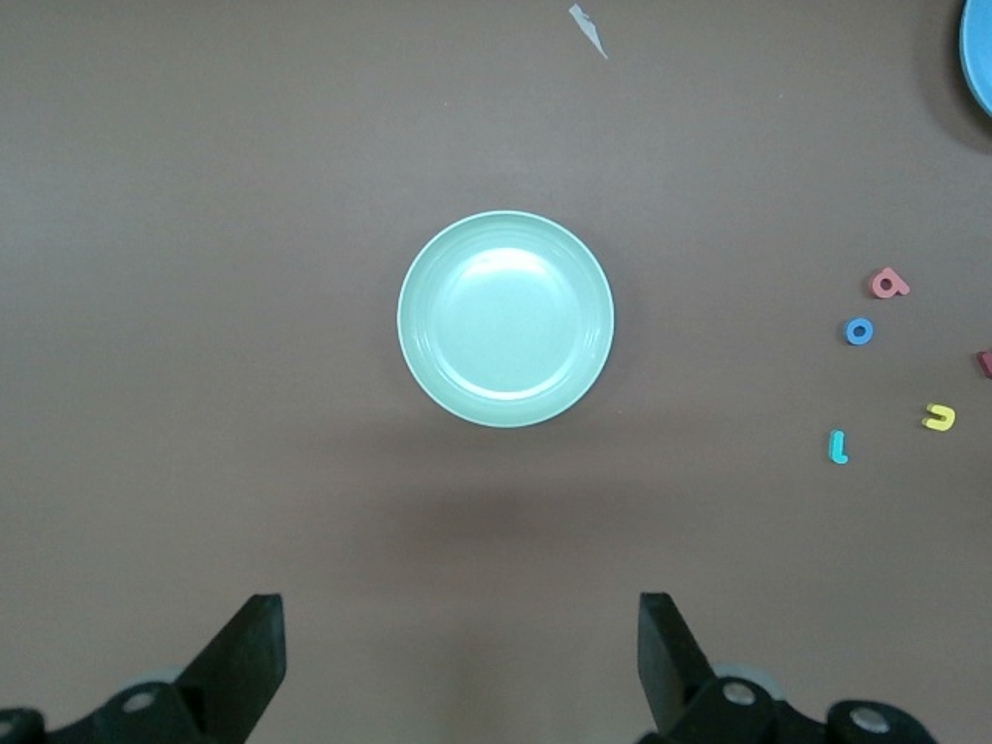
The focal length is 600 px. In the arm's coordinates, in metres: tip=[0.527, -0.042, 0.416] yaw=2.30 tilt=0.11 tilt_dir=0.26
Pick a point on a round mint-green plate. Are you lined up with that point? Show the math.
Round mint-green plate: pixel (504, 316)
Spot straight below the gripper: (510, 364)
Error right in the picture ≈ -0.005 m
Error up in the picture ≈ 0.045 m
Picture right, in the arm's axes = (cos(yaw), sin(yaw)) = (cos(2.30), sin(2.30)) = (-0.666, 0.746)
Picture up, in the arm's axes = (-sin(yaw), cos(yaw)) = (-0.746, -0.666)
Move = error right × picture right + error up × picture up = -0.005 × (-0.666, 0.746) + 0.045 × (-0.746, -0.666) = (-0.030, -0.034) m
New position = tip + move = (0.527, -0.042) + (-0.030, -0.034) = (0.497, -0.076) m
Length of the move = √((-0.030)² + (-0.034)²) = 0.045 m
Lined up (within 0.02 m)? 0.045 ≥ 0.02, so no
